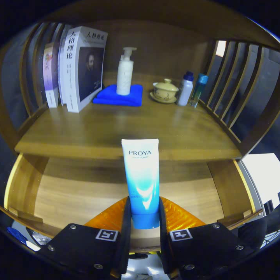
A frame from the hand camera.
The width across the tube at pixel (142,175) works out to 3.1 cm.
